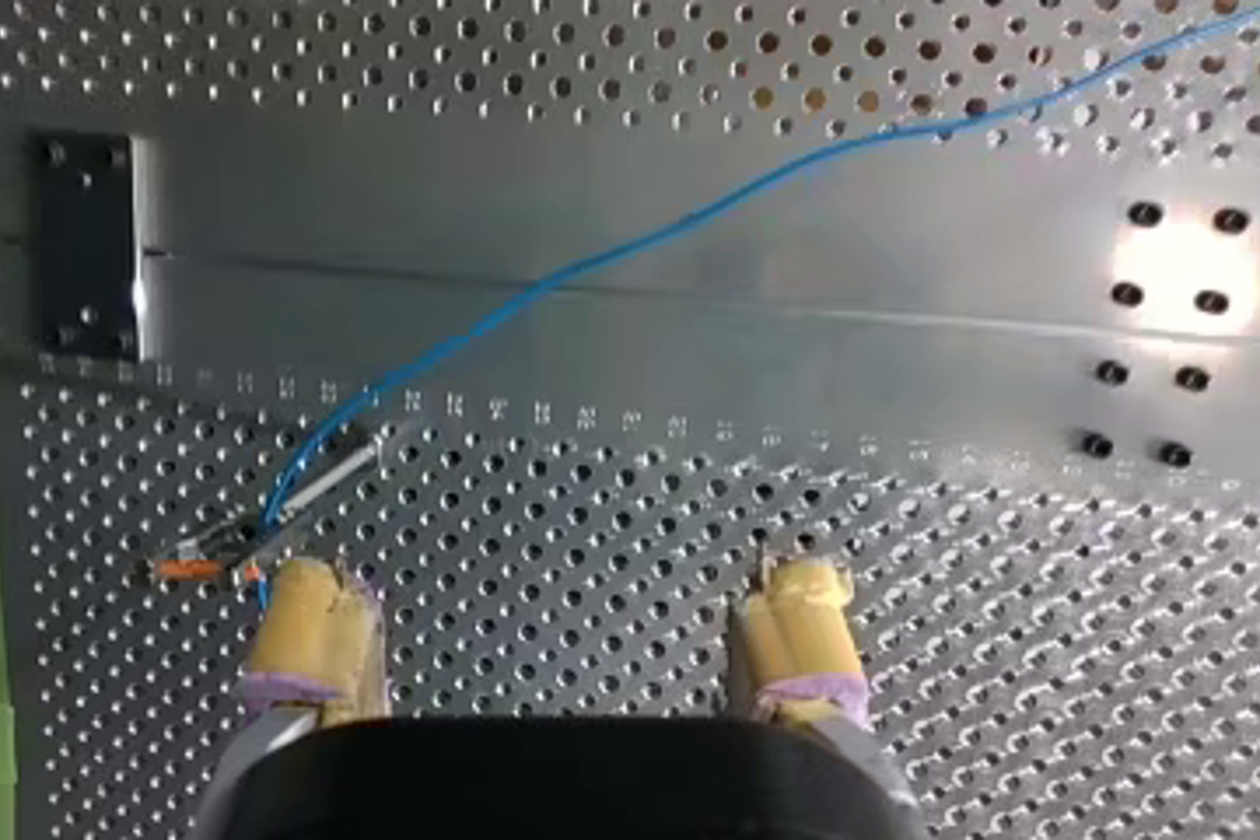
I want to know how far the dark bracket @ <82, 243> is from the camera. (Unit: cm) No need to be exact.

48 cm.

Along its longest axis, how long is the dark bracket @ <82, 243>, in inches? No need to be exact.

4 in.

